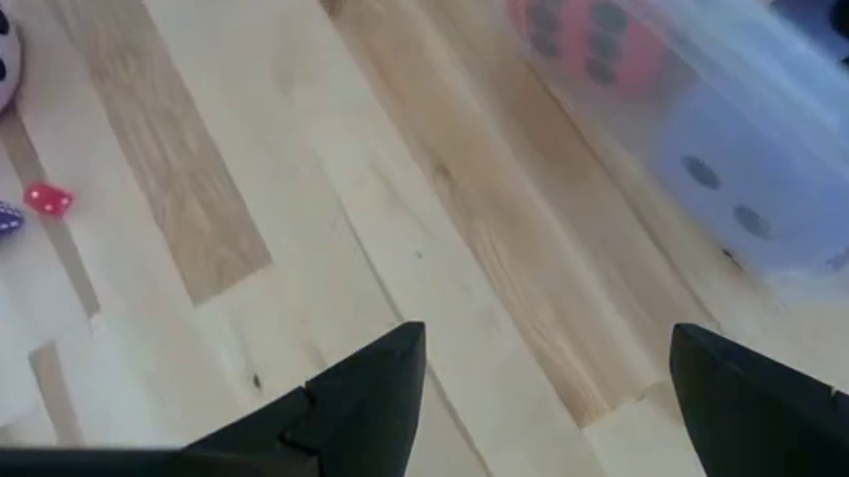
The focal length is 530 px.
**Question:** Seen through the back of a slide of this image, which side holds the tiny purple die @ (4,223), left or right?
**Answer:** Right

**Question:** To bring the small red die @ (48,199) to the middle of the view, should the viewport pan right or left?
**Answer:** Left

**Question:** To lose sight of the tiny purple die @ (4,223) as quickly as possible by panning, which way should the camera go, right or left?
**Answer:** Right

